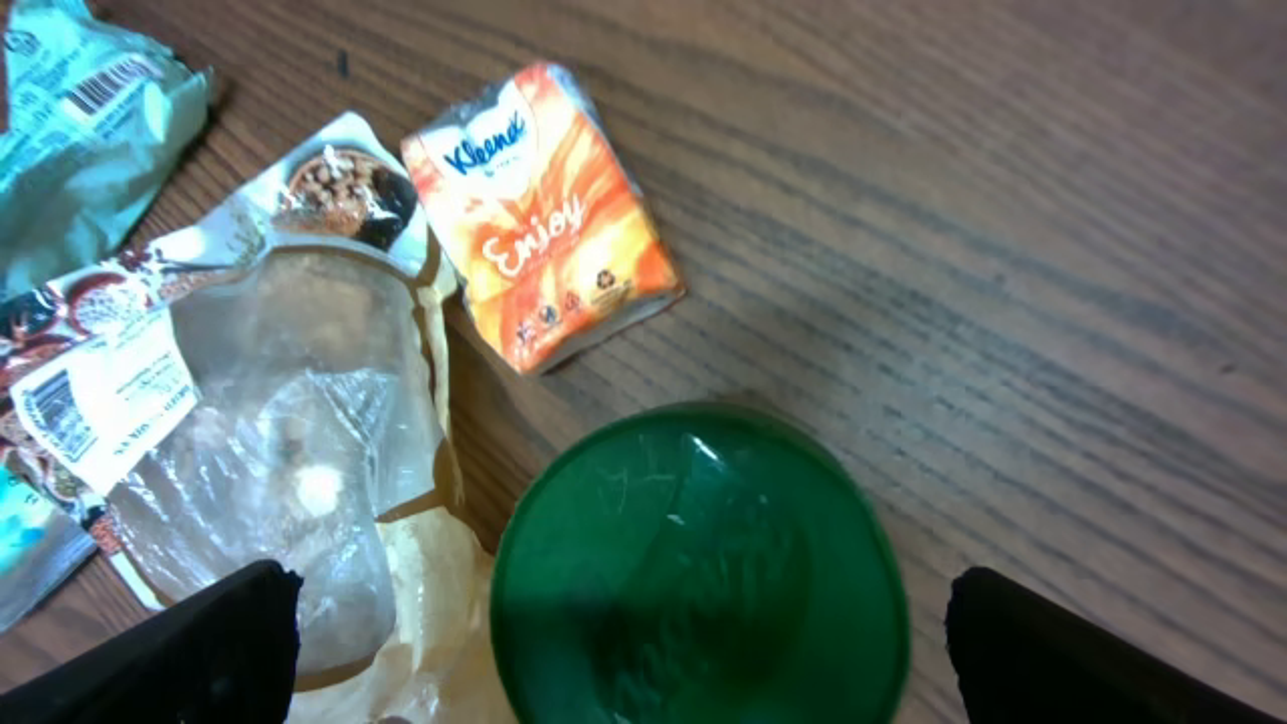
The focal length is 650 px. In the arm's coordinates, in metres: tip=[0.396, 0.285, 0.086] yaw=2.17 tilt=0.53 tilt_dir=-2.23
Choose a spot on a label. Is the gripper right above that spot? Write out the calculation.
Label: pixel (105, 401)
Going straight down, the gripper lands at: (645, 585)
Offset right in the image ≈ -0.151 m
Offset up in the image ≈ 0.029 m
Image right, in the arm's axes = (cos(yaw), sin(yaw)) = (cos(2.17), sin(2.17)) = (-0.564, 0.826)
Image up, in the arm's axes = (-sin(yaw), cos(yaw)) = (-0.826, -0.564)
Move = offset right × image right + offset up × image up = -0.151 × (-0.564, 0.826) + 0.029 × (-0.826, -0.564) = (0.061, -0.141) m
New position = tip + move = (0.396, 0.285) + (0.061, -0.141) = (0.457, 0.144) m
Distance to move = √(0.061² + (-0.141)²) = 0.154 m
Lined up (within 0.02 m)? 0.154 ≥ 0.02, so no
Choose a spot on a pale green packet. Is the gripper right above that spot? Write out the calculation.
Pale green packet: pixel (109, 101)
Going straight down, the gripper lands at: (645, 585)
Offset right in the image ≈ -0.182 m
Offset up in the image ≈ 0.123 m
Image right, in the arm's axes = (cos(yaw), sin(yaw)) = (cos(2.17), sin(2.17)) = (-0.564, 0.826)
Image up, in the arm's axes = (-sin(yaw), cos(yaw)) = (-0.826, -0.564)
Move = offset right × image right + offset up × image up = -0.182 × (-0.564, 0.826) + 0.123 × (-0.826, -0.564) = (0.001, -0.220) m
New position = tip + move = (0.396, 0.285) + (0.001, -0.220) = (0.397, 0.065) m
Distance to move = √(0.001² + (-0.220)²) = 0.220 m
Lined up (within 0.02 m)? 0.220 ≥ 0.02, so no
